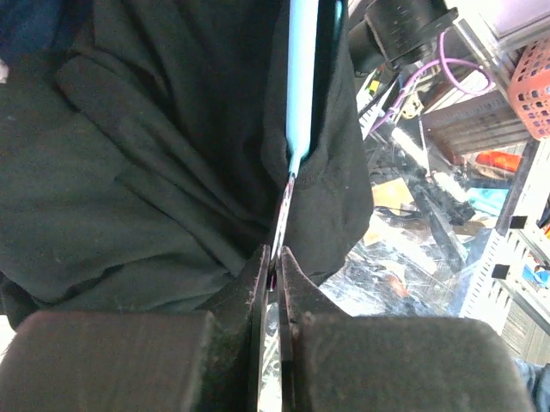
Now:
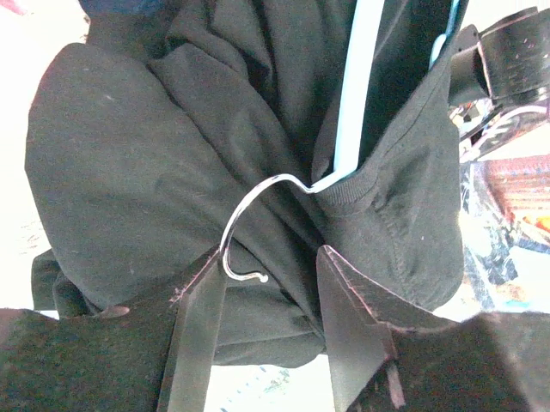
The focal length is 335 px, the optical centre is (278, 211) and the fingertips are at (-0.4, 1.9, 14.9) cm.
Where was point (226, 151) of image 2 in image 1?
[126, 145]
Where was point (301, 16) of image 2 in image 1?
[172, 24]
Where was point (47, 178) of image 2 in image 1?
out of view
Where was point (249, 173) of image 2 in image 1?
[153, 162]
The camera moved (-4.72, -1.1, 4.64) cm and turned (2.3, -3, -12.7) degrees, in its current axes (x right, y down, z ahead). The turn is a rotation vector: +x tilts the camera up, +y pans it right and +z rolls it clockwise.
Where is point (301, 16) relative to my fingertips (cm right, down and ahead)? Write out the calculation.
In image 1: (172, 24)
Lens distortion: small
Without the rotation = (172, 24) rotated by (-2.3, 3, 12.7) degrees = (233, 27)
Shift in x = 233 − 301 = -68 px
Pixels from centre = 233 − 278 = -45 px
Depth = (focal length × move right − pixels from centre × move ahead) / shift = (335 × (-4.72) − (-45) × 4.64) / (-68) = (-1581.2 − (-208.8)) / (-68) = -1372.4 / (-68) = 20.2 cm
Right of the camera = (x − centre x) × depth / focal length = (301 − 278) × 20.2 / 335 = 1.4 cm
Down from the camera = (y − centre y) × depth / focal length = (16 − 211) × 20.2 / 335 = -11.8 cm
From the fingertips = (right, down, depth) − fingertips = (1.4, -11.8, 20.2) − (-0.4, 1.9, 14.9) = (1.8, -13.7, 5.3) cm
Would closing now pinch that exact spot? no
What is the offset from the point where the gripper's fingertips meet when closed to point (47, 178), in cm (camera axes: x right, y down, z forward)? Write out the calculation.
In image 1: out of view, so can't triangulate
Depth ≈ 17.0 cm
Right of the camera ≈ -11.9 cm
Down from the camera ≈ -1.7 cm
From the fingertips = (right, down, depth) − fingertips = (-11.9, -1.7, 17.0) − (-0.4, 1.9, 14.9) = (-11.5, -3.6, 2.1) cm
Would closing now pinch that exact spot? no
